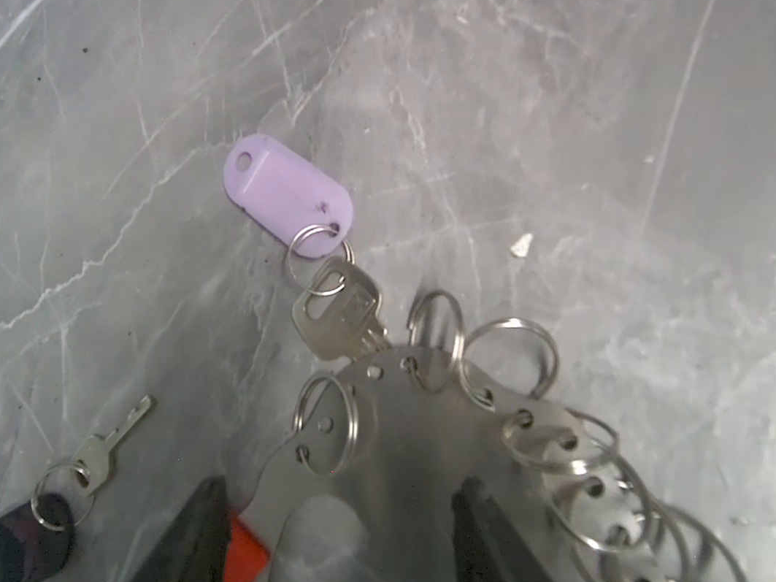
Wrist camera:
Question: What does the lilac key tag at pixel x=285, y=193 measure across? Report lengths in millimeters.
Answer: 23 mm

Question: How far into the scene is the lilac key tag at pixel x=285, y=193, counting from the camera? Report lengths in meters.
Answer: 0.146 m

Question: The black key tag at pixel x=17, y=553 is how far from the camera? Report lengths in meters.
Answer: 0.152 m

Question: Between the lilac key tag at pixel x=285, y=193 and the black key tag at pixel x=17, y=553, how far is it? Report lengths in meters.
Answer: 0.133 m

